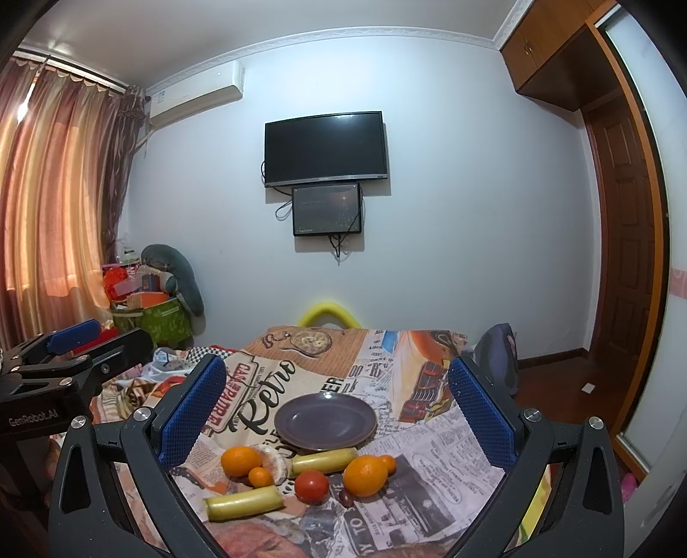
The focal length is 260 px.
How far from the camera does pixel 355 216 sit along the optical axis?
1440mm

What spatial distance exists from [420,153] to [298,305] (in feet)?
3.944

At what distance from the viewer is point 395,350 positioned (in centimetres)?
74.5

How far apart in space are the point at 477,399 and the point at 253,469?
0.359 meters

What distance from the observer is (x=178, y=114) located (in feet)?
4.908

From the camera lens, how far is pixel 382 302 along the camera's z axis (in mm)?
1579

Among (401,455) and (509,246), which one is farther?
(509,246)

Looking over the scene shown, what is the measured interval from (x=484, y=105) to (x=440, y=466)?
1.961 metres

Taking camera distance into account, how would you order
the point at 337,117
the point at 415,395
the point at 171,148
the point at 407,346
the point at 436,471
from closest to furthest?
the point at 436,471
the point at 415,395
the point at 407,346
the point at 337,117
the point at 171,148

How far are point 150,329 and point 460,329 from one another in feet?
6.323

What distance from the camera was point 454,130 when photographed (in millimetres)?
1350

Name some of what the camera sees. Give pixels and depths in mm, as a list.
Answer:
- plate [324,423]: 470 mm
- small dark fruit [345,496]: 284 mm

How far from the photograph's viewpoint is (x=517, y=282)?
4.766 feet

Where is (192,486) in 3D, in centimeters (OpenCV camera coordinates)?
(-21.2, 29.9, 26.4)

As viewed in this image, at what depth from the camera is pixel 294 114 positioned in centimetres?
145.1

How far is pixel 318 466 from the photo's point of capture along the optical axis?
1.094 ft

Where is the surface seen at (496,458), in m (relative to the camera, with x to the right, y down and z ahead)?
(0.054, 0.058, 0.063)
